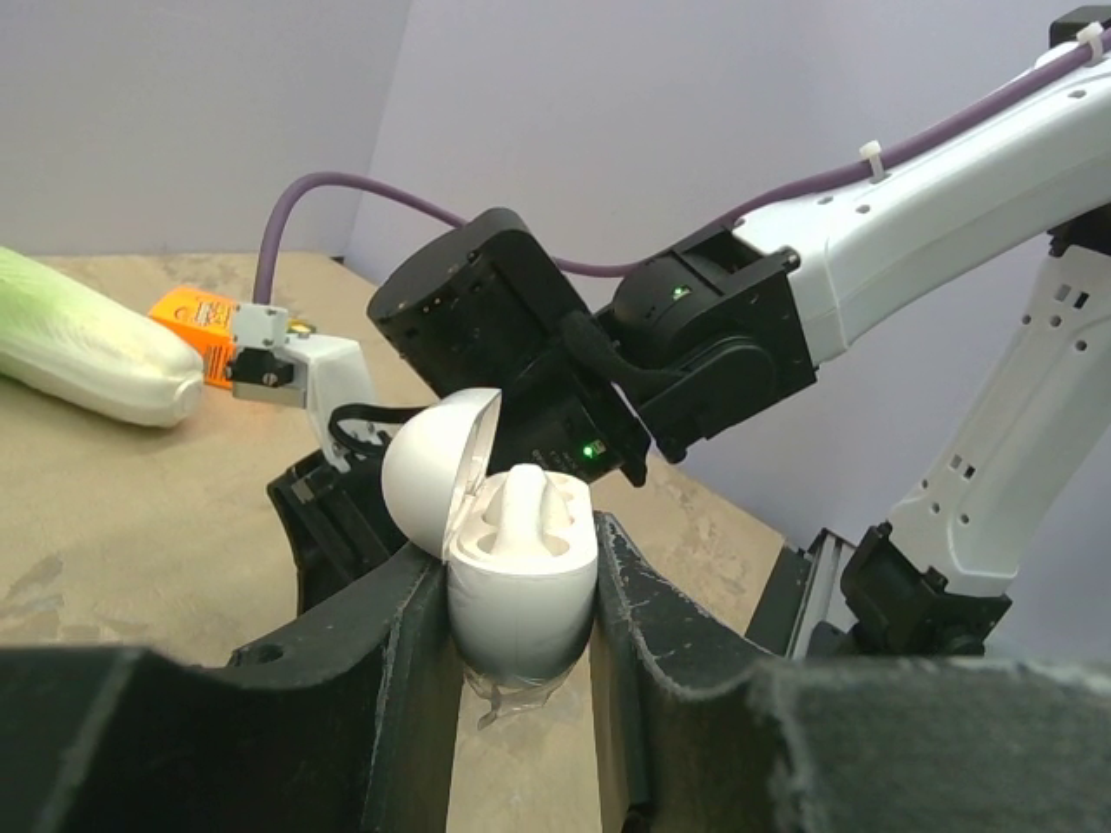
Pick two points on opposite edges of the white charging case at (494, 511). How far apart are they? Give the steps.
Real size ≈ 5.1 cm
Edges: (439, 403), (572, 664)
Size in pixels = √((572 - 439)² + (664 - 403)²) = 293 px
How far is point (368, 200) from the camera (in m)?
0.929
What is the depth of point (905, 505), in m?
0.419
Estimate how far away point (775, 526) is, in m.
0.773
